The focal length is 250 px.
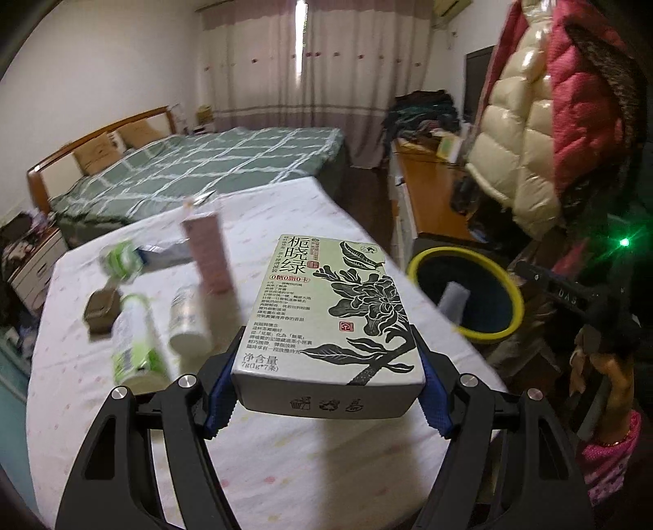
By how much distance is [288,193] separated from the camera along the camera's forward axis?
490mm

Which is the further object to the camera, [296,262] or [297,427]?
[297,427]

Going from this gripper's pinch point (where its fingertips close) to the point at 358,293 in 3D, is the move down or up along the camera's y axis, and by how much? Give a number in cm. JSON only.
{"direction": "up", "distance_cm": 2.3}

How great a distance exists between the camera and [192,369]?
220 millimetres

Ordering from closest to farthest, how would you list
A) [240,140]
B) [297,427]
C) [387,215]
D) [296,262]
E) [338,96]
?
[296,262], [297,427], [240,140], [387,215], [338,96]

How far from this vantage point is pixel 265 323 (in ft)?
0.320

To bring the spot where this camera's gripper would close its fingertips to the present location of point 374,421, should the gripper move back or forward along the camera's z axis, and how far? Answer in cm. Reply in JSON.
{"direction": "forward", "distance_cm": 5.8}

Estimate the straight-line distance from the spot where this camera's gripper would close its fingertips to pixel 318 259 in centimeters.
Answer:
4.1

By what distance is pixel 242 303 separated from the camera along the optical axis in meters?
0.292

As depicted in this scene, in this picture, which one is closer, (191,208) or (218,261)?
(191,208)

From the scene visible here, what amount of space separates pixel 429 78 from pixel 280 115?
1903mm

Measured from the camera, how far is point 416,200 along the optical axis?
3.094 ft

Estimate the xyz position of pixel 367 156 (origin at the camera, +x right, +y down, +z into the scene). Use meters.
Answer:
(0.529, -1.363, 2.814)

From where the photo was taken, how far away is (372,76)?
221.5 centimetres

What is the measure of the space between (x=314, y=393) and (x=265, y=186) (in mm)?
488

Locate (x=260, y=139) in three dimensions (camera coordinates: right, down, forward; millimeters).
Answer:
(-500, -1019, 1751)

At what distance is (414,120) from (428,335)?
2.215m

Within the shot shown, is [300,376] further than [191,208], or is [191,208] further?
[191,208]

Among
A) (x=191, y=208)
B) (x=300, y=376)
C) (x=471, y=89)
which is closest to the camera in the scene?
(x=300, y=376)

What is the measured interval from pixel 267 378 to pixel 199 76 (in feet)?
12.815

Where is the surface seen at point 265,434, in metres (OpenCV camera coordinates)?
(-0.049, 0.142, 0.177)

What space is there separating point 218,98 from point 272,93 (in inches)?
30.61

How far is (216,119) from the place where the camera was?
2.735 metres

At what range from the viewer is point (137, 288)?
0.303m

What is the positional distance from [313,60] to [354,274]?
10.429 feet

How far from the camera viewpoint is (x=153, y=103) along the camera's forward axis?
192.6cm

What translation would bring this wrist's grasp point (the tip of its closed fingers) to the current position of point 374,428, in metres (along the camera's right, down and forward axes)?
(0.044, 0.104, 0.053)
